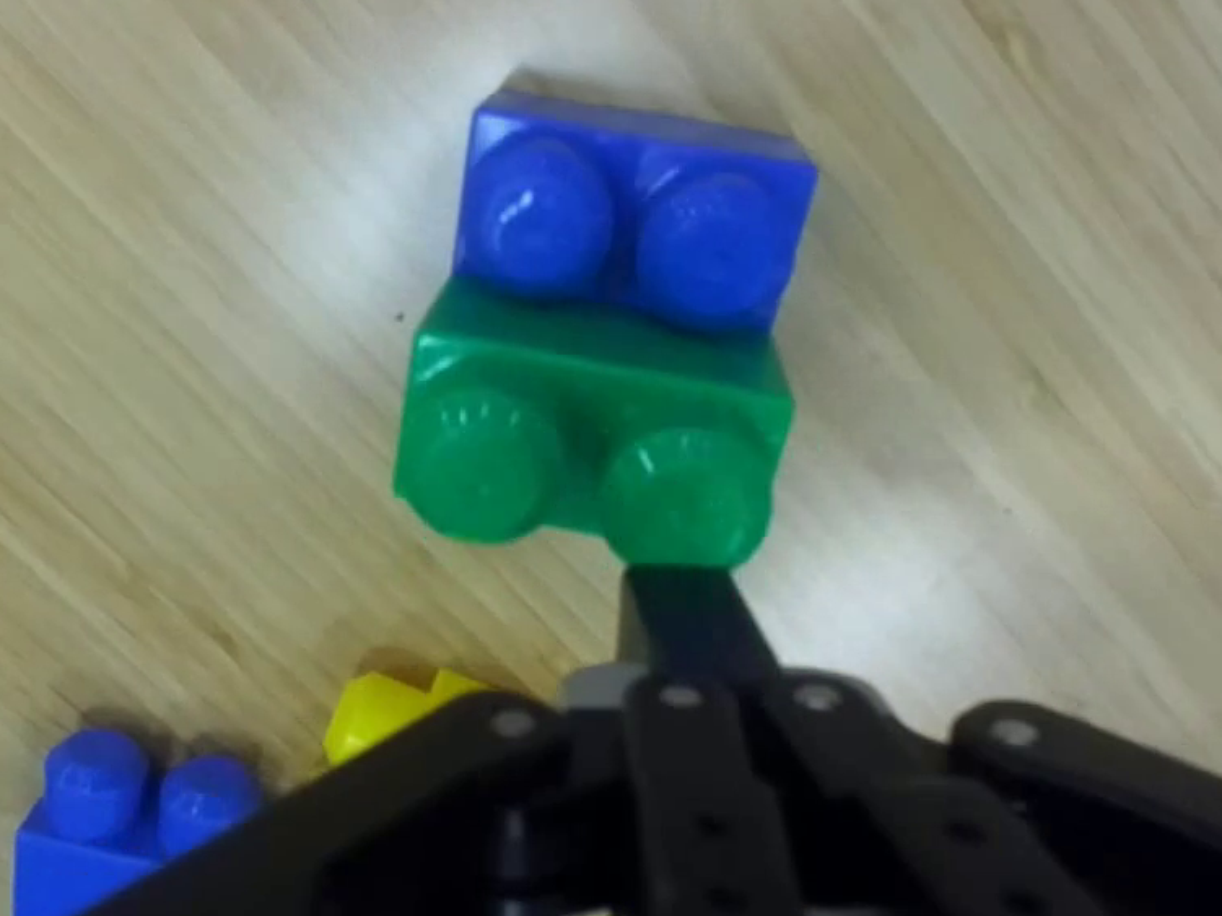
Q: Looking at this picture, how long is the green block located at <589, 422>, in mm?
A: Best guess, 60 mm.
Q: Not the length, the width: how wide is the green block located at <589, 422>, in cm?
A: roughly 3.9 cm
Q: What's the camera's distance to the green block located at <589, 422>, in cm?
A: It's 19.6 cm away.
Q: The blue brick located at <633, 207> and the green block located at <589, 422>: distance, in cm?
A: ~4.2 cm
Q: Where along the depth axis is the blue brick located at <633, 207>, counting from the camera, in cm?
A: About 21.0 cm.
